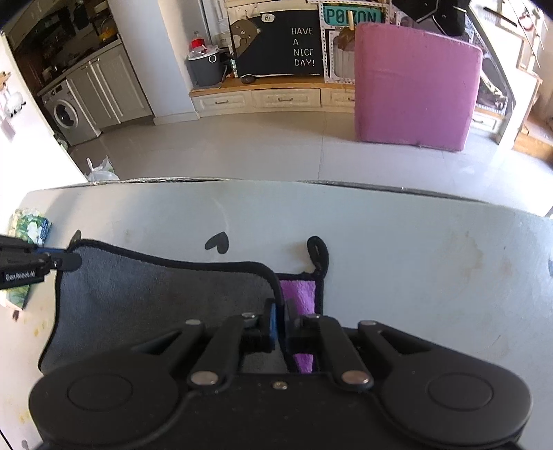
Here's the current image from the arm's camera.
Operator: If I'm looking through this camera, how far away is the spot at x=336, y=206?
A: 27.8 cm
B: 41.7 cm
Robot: A
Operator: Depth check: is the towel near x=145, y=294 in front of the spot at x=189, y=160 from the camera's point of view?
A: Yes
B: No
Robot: A
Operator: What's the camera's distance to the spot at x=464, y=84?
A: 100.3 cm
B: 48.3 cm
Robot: A
